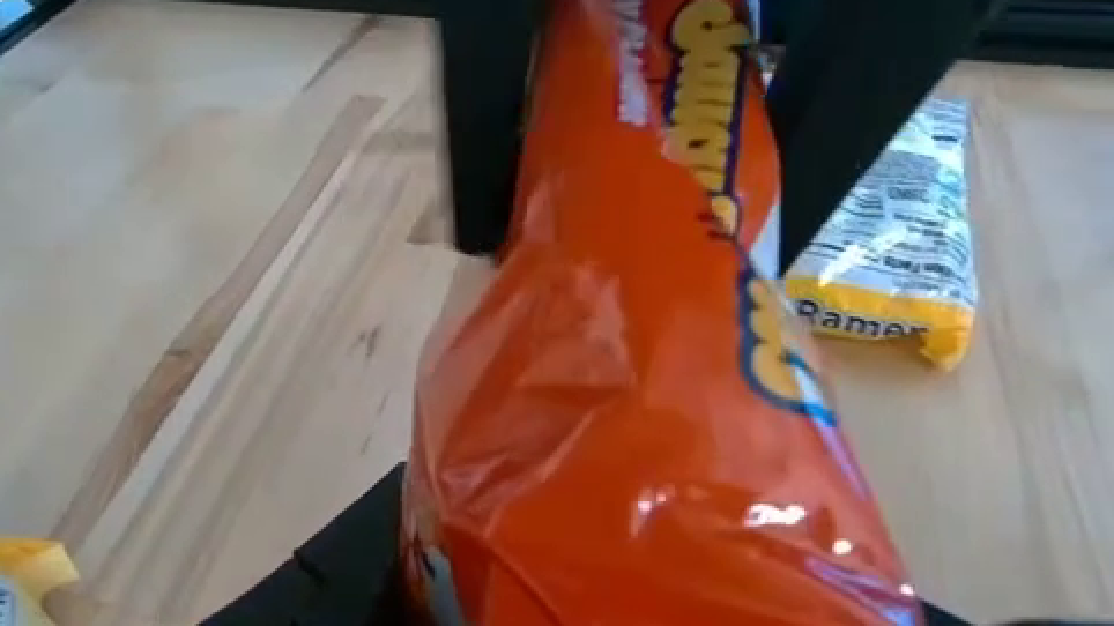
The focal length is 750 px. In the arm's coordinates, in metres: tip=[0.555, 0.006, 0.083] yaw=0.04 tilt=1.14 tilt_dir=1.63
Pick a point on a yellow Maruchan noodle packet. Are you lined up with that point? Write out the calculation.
Yellow Maruchan noodle packet: pixel (881, 280)
Going straight down, the gripper lands at: (540, 491)
Offset right in the picture ~ 0.111 m
Offset up in the picture ~ 0.111 m
Picture right, in the arm's axes = (cos(yaw), sin(yaw)) = (cos(0.04), sin(0.04)) = (0.999, 0.040)
Picture up, in the arm's axes = (-sin(yaw), cos(yaw)) = (-0.040, 0.999)
Move = offset right * picture right + offset up * picture up = 0.111 * (0.999, 0.040) + 0.111 * (-0.040, 0.999) = (0.106, 0.115) m
New position = tip + move = (0.555, 0.006) + (0.106, 0.115) = (0.661, 0.121) m
Length of the move = sqrt(0.106**2 + 0.115**2) = 0.156 m
Lined up (within 0.02 m)? 0.156 >= 0.02, so no
